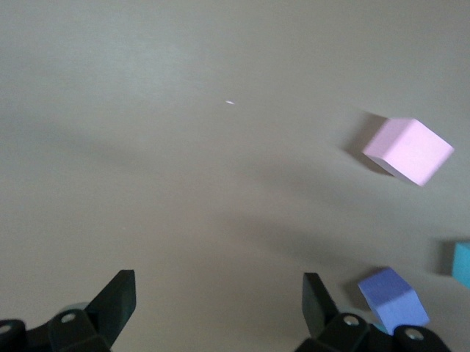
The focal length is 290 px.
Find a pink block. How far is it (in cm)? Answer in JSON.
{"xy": [404, 147], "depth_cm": 34.5}
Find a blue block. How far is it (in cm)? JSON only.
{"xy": [393, 302], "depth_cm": 39.3}
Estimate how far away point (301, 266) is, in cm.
44.2
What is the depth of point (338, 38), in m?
0.373
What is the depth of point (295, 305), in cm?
45.7
